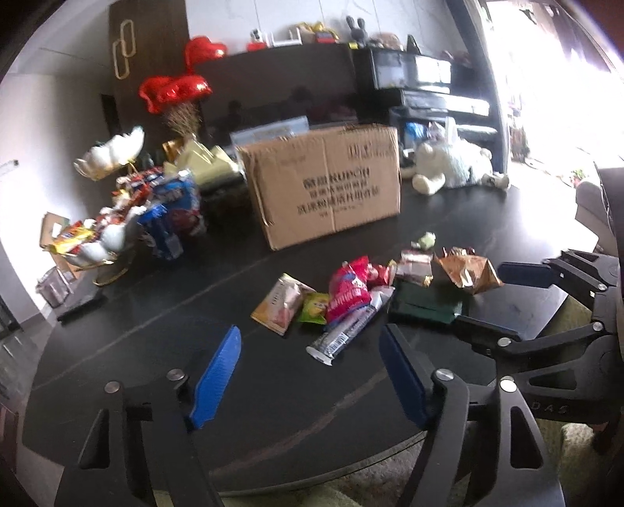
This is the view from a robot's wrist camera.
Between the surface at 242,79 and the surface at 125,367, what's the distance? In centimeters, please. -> 175.9 cm
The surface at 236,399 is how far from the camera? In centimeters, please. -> 18.2 cm
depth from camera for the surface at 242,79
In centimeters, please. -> 124.3 cm
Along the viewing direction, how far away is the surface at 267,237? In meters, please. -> 0.337 m
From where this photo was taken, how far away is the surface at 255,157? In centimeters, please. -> 26.6 cm
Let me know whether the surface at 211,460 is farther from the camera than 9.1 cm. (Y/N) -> Y
